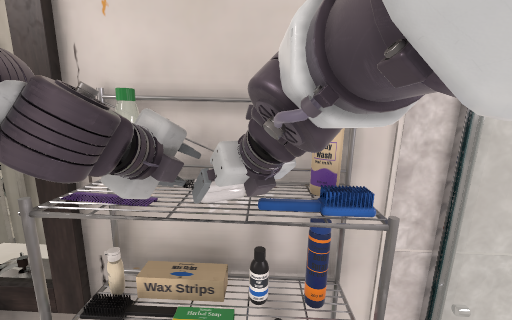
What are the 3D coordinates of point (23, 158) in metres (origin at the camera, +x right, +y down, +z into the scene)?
(-0.172, -0.001, 0.177)

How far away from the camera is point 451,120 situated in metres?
0.566

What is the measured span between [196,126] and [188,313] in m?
0.405

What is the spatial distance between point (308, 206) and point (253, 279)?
0.803 feet

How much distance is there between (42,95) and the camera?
17.8 cm

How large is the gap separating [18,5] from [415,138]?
95.0cm

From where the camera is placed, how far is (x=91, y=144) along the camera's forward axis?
204mm

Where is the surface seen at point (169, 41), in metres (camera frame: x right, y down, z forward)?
(-0.201, -0.276, 0.559)

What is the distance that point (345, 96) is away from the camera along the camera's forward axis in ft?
0.325

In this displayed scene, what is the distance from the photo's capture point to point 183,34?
55.5cm

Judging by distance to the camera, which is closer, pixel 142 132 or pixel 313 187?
pixel 142 132

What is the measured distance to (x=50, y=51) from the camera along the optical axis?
1.803ft

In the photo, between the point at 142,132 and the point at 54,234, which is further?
the point at 54,234

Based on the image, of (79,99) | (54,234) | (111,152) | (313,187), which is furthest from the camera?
(54,234)

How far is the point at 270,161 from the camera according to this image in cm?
29.0

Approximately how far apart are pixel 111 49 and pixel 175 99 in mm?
198

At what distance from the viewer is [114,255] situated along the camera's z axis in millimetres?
555

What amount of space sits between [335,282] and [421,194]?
316mm

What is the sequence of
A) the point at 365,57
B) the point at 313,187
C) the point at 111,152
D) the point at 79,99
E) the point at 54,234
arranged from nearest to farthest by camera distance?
the point at 365,57 < the point at 79,99 < the point at 111,152 < the point at 313,187 < the point at 54,234

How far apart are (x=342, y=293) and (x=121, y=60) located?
77.5cm

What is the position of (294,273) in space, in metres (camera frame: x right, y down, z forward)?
(0.108, 0.318, 0.672)

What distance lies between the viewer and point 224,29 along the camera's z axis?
55.0 cm

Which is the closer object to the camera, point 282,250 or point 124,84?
point 124,84
